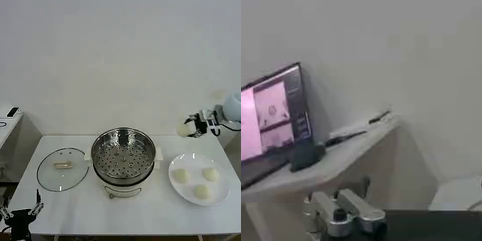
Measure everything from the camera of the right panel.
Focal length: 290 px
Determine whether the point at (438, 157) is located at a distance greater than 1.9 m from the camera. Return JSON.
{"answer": false}

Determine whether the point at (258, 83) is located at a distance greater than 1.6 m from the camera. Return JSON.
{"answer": false}

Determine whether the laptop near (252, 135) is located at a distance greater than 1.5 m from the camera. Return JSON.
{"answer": false}

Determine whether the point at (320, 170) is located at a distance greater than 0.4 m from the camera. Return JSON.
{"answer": true}

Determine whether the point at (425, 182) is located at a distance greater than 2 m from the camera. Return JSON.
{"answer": false}

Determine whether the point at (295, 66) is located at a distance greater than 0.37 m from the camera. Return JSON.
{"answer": true}

